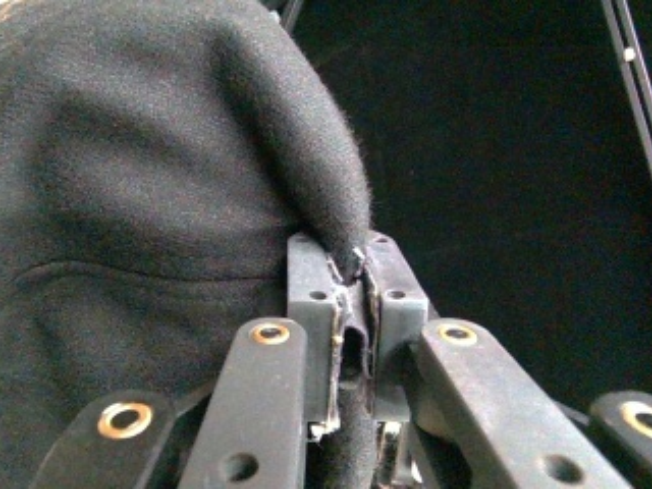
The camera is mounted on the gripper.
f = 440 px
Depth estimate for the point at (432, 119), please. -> Around 132 centimeters
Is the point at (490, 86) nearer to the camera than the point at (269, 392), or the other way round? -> The point at (269, 392)
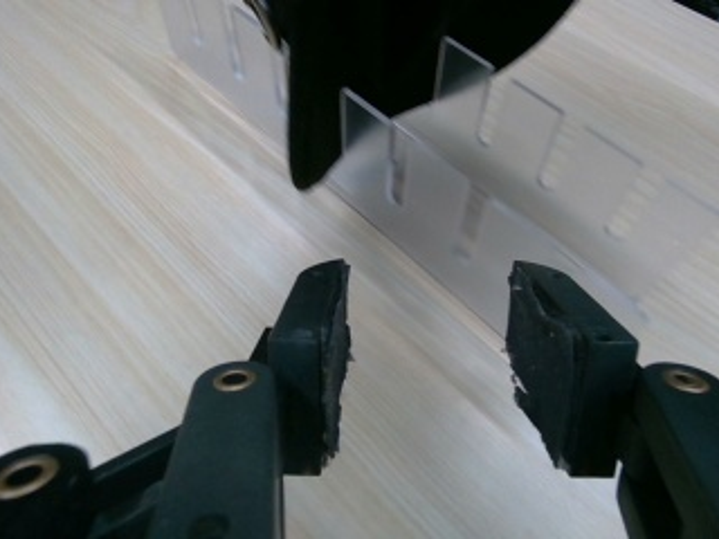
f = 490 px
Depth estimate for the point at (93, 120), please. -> Around 27 centimeters
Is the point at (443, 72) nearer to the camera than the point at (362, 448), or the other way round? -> The point at (362, 448)
